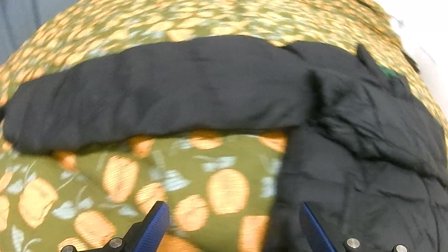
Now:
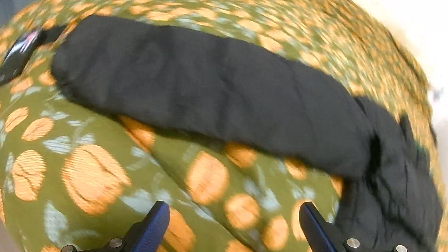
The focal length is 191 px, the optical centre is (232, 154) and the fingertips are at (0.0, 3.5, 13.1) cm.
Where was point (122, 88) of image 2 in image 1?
[47, 130]
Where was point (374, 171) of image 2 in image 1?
[320, 111]
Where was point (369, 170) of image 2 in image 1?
[316, 113]
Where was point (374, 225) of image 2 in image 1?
[337, 172]
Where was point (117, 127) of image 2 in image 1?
[51, 161]
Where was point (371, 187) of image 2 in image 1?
[323, 130]
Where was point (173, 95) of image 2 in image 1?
[80, 119]
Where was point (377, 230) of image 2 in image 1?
[346, 177]
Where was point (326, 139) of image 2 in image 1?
[237, 97]
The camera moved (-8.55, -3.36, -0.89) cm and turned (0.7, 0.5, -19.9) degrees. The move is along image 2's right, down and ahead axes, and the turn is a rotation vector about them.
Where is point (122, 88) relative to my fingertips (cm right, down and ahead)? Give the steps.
Match in image 1: (47, 130)
Lens distortion: too large to triangulate
Estimated depth: about 13.9 cm
Right of the camera: about -9.6 cm
Down from the camera: about -5.8 cm
Offset = (right, down, depth) - fingertips = (-9.6, -5.8, 13.9) - (0.0, 3.5, 13.1) = (-9.6, -9.3, 0.8) cm
If I closed now, would that point be between the fingertips? no
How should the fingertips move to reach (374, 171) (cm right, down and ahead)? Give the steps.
Match in image 1: (320, 111)
Lens distortion: too large to triangulate
Estimated depth: about 20.7 cm
Right of the camera: about 19.5 cm
Down from the camera: about 2.3 cm
Offset = (right, down, depth) - fingertips = (19.5, 2.3, 20.7) - (0.0, 3.5, 13.1) = (19.5, -1.2, 7.6) cm
If I closed now, would that point be between the fingertips? no
